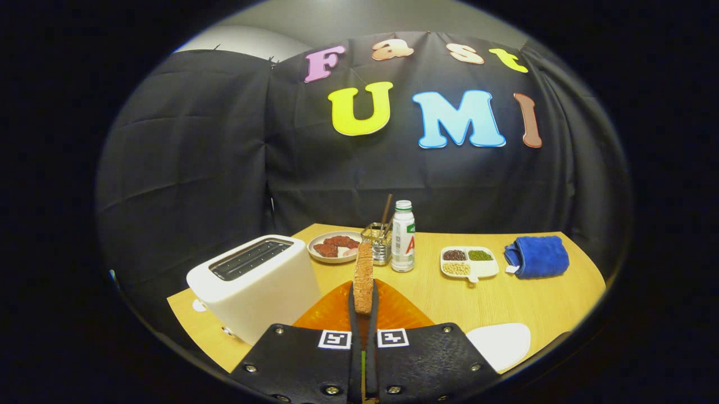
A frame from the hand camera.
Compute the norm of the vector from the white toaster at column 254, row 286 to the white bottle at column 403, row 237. Around 0.336 meters.
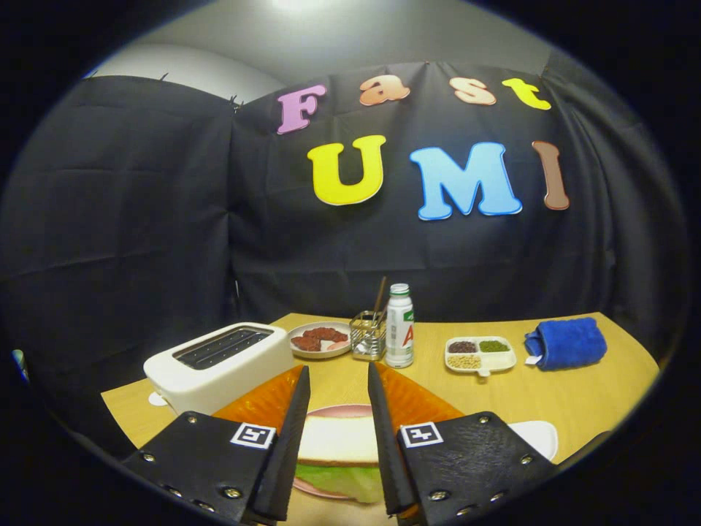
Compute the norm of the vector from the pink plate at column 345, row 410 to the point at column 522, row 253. Around 0.745 meters.
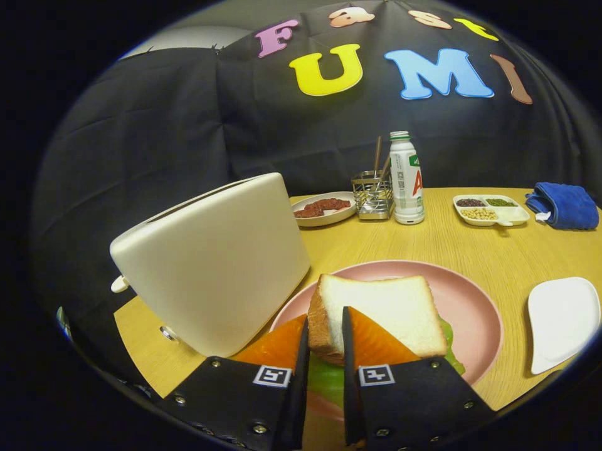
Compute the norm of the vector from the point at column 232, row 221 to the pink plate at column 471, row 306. Around 0.264 meters.
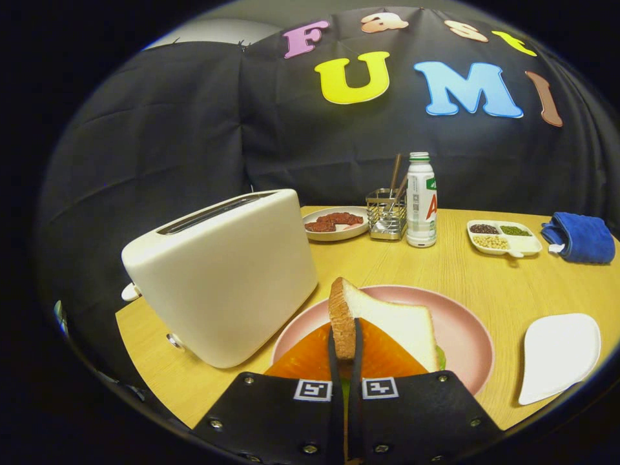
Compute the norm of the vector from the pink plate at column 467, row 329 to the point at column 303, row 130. Around 0.923 meters.
